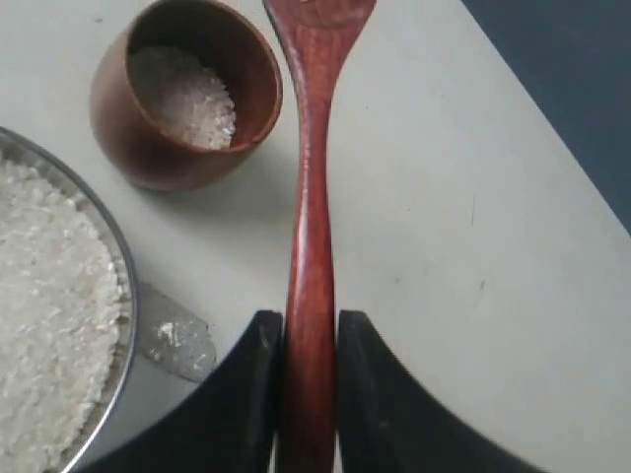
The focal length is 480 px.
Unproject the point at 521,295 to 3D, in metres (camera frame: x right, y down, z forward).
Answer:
(0.166, 0.063, 0.393)

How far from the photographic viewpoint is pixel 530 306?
0.397m

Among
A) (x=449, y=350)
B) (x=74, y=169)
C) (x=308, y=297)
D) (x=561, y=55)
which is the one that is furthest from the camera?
(x=561, y=55)

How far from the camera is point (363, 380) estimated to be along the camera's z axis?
85 mm

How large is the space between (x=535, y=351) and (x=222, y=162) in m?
0.316

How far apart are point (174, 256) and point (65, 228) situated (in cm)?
7.5

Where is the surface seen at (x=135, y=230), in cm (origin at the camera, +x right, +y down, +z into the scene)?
(-9.0, 0.7, 24.6)

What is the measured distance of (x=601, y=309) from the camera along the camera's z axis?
17.63 inches

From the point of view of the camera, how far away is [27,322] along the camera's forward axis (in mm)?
174

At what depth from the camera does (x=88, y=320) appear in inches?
7.09

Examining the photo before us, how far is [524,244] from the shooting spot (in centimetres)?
40.4

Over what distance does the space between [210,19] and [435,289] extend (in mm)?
233

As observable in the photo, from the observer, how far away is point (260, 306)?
0.275 metres

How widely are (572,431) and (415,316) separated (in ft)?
0.629

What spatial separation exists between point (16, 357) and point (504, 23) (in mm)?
433

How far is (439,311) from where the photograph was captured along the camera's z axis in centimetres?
34.5

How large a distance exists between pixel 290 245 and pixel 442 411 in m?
0.218

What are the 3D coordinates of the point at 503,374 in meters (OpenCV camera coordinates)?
(0.142, 0.120, 0.369)

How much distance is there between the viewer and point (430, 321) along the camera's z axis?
0.339 m

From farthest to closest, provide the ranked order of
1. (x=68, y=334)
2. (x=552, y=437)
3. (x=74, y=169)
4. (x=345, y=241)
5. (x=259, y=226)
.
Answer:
(x=552, y=437) > (x=345, y=241) > (x=259, y=226) > (x=74, y=169) > (x=68, y=334)

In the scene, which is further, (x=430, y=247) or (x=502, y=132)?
(x=502, y=132)

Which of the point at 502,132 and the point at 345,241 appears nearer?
the point at 345,241

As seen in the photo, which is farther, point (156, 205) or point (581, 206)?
point (581, 206)
